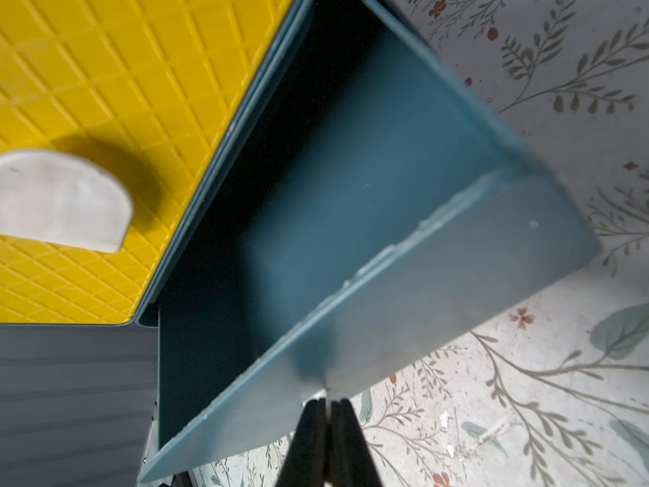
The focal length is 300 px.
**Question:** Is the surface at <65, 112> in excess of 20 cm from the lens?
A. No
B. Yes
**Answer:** A. No

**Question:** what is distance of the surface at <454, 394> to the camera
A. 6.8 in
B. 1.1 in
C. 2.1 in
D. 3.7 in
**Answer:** A. 6.8 in

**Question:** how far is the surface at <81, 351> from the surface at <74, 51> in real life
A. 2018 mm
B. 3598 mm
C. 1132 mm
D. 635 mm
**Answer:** D. 635 mm

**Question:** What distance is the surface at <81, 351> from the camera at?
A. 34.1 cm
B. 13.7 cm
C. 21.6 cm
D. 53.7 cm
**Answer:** D. 53.7 cm

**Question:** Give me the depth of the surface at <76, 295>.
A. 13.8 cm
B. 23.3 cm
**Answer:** A. 13.8 cm

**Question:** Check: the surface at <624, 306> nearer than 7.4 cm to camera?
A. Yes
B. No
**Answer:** B. No

